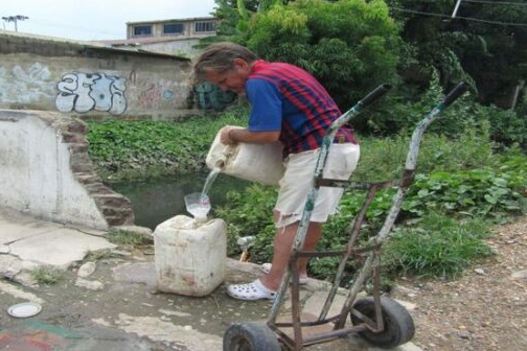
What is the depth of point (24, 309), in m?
2.895
